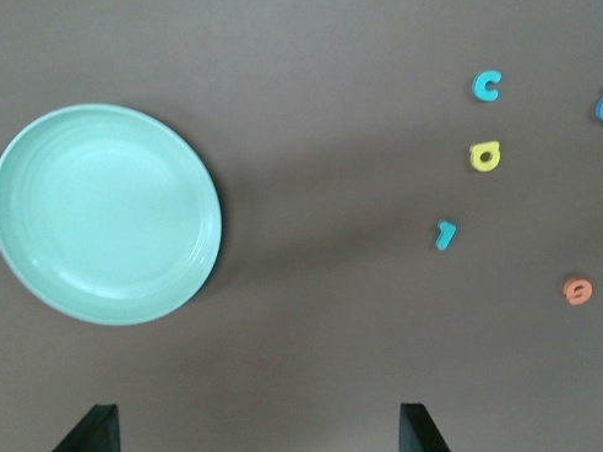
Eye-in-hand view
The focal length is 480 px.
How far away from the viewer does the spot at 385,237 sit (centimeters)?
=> 44.8 cm
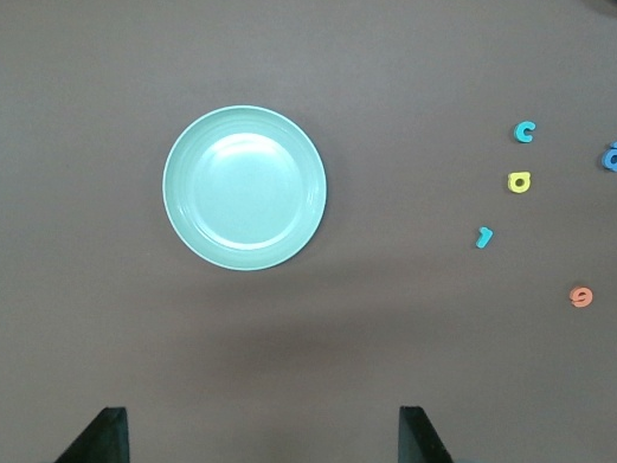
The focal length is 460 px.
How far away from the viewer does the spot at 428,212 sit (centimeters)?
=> 58.1 cm
